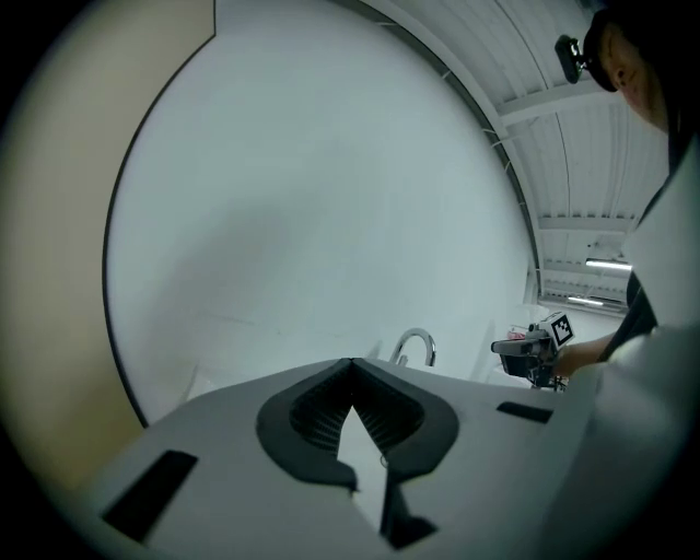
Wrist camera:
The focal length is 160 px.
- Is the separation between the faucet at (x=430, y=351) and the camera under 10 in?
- Nope
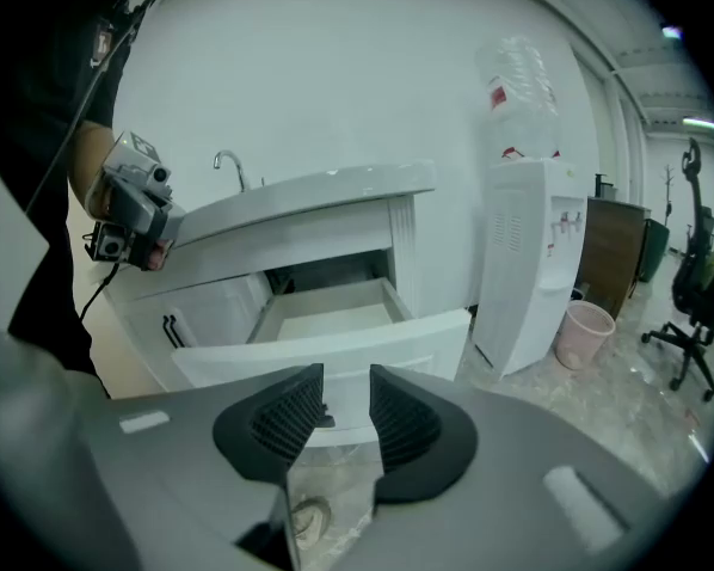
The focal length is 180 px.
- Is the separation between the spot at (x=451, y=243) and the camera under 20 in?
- Nope
